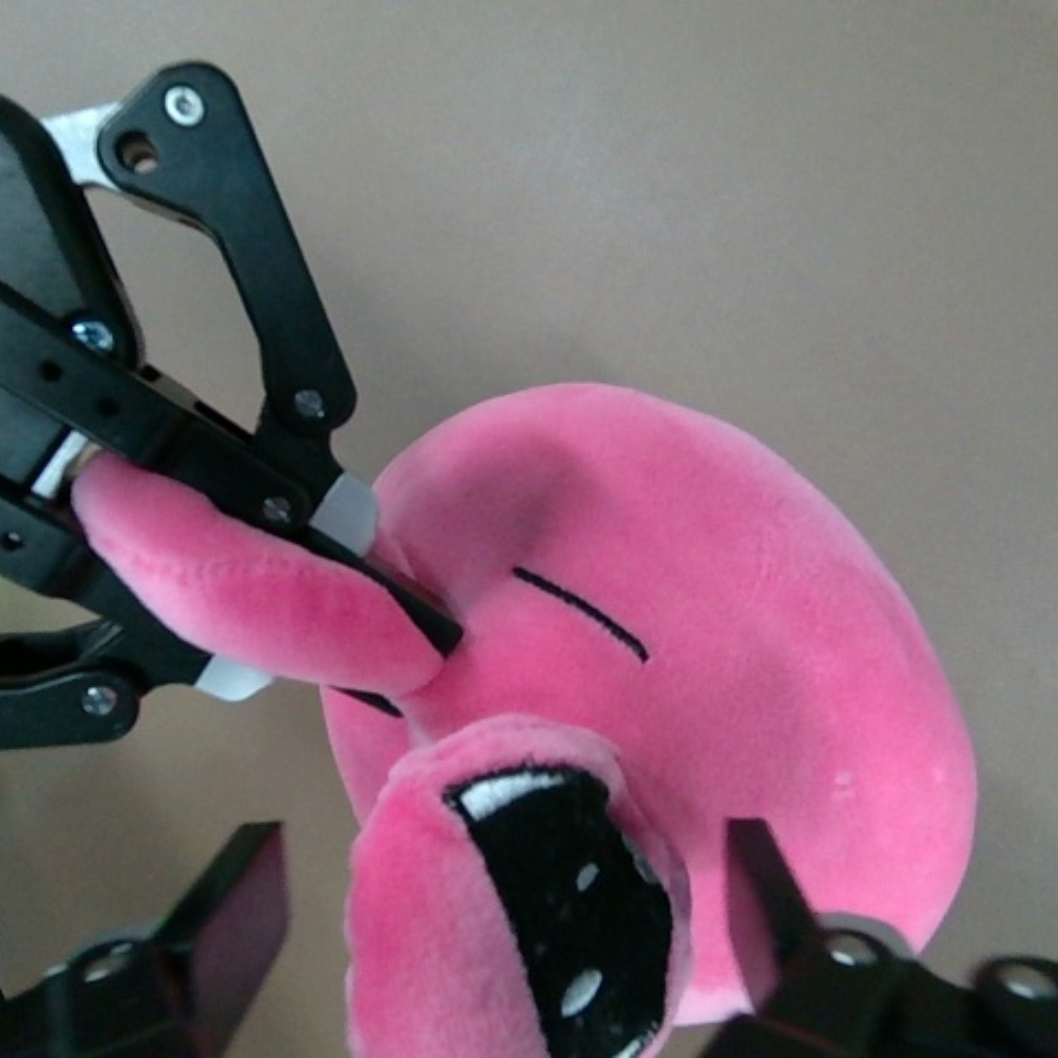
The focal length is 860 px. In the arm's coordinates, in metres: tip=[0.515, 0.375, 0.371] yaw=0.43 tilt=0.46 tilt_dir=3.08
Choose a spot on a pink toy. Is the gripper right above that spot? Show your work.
Pink toy: pixel (691, 655)
Spot straight below the gripper: (504, 843)
Error right in the image ≈ 0.036 m
Error up in the image ≈ 0.035 m
Image right, in the arm's axes = (cos(yaw), sin(yaw)) = (cos(0.43), sin(0.43)) = (0.909, 0.417)
Image up, in the arm's axes = (-sin(yaw), cos(yaw)) = (-0.417, 0.909)
Move = error right * image right + error up * image up = 0.036 * (0.909, 0.417) + 0.035 * (-0.417, 0.909) = (0.018, 0.047) m
New position = tip + move = (0.515, 0.375) + (0.018, 0.047) = (0.533, 0.422) m
Distance to move = sqrt(0.018^2 + 0.047^2) = 0.050 m
Lined up (within 0.02 m)? 0.050 >= 0.02, so no
